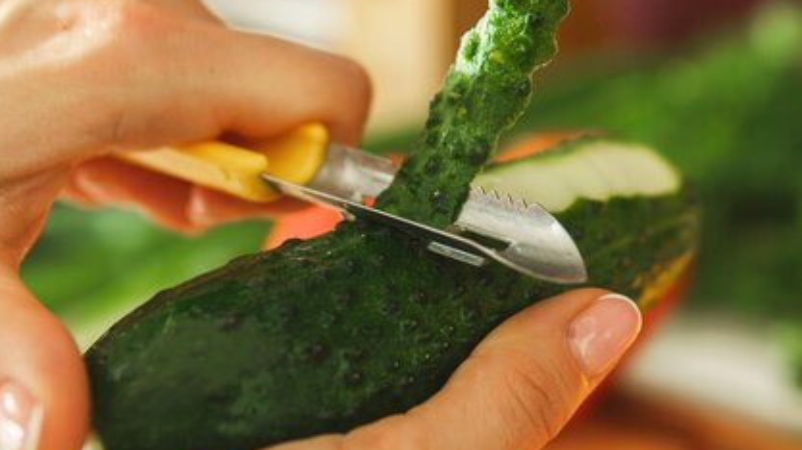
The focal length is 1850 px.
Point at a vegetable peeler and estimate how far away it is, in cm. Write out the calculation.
Pixel: (360, 185)
Edge pixels: (118, 154), (579, 254)
Span in the image = √((579 − 118)² + (254 − 154)²) = 472 px
Physical span ≈ 10.6 cm
Distance = focal length × physical span / span in the image = 1850 × 10.6 / 472 = 41.5 cm
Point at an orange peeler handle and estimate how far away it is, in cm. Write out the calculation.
Pixel: (241, 162)
Edge pixels: (120, 158), (324, 156)
Span in the image = √((324 − 120)² + (158 − 156)²) = 204 px
Physical span ≈ 4.7 cm
Distance = focal length × physical span / span in the image = 1850 × 4.7 / 204 = 42.6 cm
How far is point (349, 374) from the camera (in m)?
0.367
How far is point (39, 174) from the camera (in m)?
0.407
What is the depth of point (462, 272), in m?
0.393
